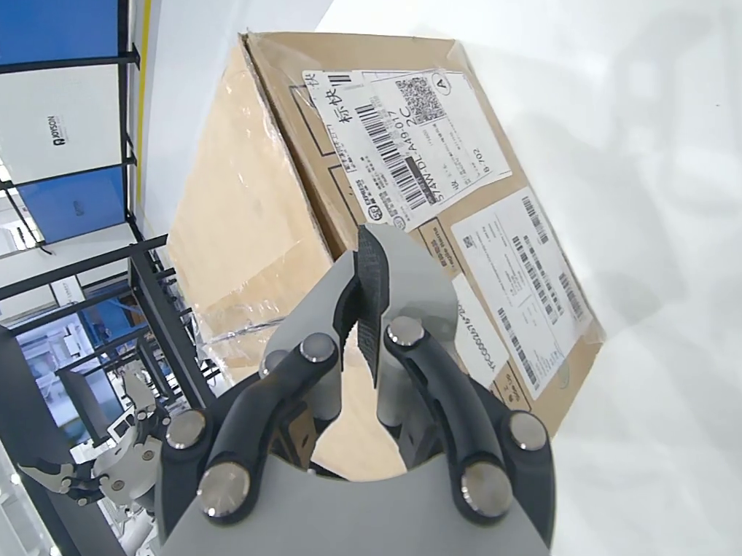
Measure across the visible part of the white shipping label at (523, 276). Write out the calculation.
Actual span: about 10.0 cm
Opposite edges: (489, 206), (564, 359)
Span in pixels = sqrt((564 - 489)^2 + (359 - 206)^2) = 170 px
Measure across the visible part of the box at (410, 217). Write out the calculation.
Actual span: about 25.1 cm
Opposite edges: (191, 174), (558, 247)
Span in pixels = sqrt((558 - 191)^2 + (247 - 174)^2) = 374 px
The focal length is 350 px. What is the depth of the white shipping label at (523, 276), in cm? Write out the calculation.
Depth = focal length * actual span / span in pixels = 350 * 10.0 / 170 = 20.6 cm
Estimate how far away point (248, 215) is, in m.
0.20
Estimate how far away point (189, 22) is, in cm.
174.3
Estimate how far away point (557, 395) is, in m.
0.20
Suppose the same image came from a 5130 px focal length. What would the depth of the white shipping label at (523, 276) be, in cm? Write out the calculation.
Depth = focal length * actual span / span in pixels = 5130 * 10.0 / 170 = 301.8 cm
